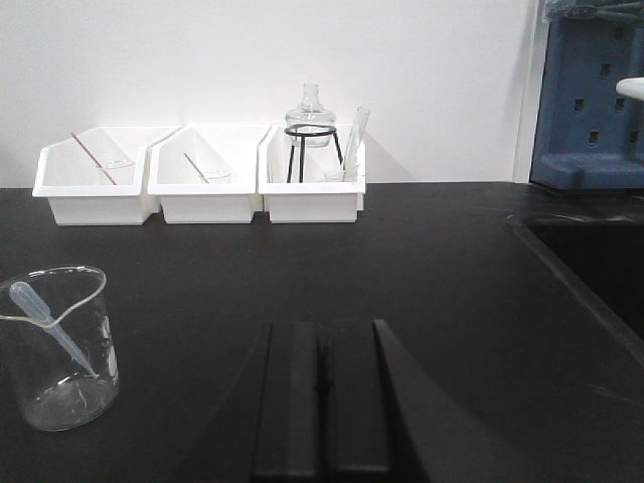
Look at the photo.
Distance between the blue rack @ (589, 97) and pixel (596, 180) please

roughly 14.5cm

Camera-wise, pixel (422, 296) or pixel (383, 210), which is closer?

pixel (422, 296)

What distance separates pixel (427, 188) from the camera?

roughly 88.8cm

